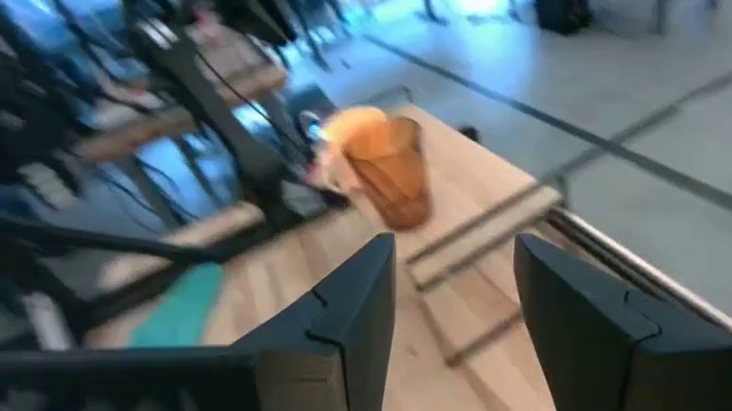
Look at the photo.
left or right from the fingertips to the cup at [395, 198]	Left.
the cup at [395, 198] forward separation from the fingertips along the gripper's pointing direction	13.5 in.
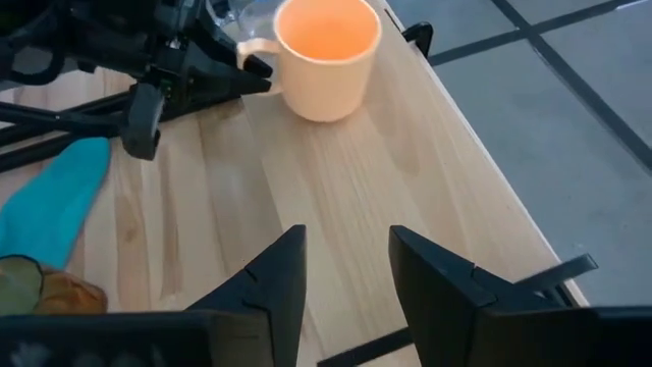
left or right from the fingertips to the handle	Left.
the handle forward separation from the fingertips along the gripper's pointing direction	7.8 in.
